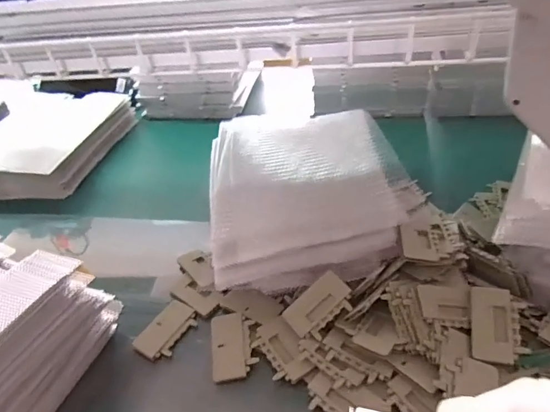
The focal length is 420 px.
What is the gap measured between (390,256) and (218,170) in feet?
1.034

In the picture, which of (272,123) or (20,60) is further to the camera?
(272,123)

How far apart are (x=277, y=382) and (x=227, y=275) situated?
0.506 ft

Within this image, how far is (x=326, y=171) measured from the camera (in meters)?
0.638

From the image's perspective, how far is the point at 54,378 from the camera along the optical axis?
0.493 meters

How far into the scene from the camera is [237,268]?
587mm

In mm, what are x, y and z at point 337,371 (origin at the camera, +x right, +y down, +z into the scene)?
(72, 189, 482)

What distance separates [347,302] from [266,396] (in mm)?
150

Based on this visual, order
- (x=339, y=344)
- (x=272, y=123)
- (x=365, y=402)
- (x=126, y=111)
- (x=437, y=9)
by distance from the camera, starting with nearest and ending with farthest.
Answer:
(x=437, y=9) → (x=365, y=402) → (x=339, y=344) → (x=272, y=123) → (x=126, y=111)

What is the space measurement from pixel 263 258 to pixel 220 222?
78mm

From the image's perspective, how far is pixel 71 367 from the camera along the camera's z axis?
514 mm

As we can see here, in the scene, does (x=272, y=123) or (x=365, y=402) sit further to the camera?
(x=272, y=123)

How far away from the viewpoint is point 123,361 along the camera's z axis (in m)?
0.568

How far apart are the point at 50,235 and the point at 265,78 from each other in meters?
1.046

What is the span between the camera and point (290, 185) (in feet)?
2.078

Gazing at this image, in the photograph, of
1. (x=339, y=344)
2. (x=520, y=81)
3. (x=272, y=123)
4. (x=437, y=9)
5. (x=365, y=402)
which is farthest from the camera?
(x=272, y=123)

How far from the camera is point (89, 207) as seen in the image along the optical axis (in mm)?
917

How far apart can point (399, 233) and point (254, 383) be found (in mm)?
269

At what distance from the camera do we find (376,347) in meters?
0.482

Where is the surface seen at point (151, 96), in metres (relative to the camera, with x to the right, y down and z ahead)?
(-0.314, -0.278, 1.075)

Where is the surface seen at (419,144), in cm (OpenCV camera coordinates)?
(34.2, -14.6, 100.3)

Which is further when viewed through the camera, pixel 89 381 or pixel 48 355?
pixel 89 381

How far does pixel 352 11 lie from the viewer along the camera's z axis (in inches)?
15.38
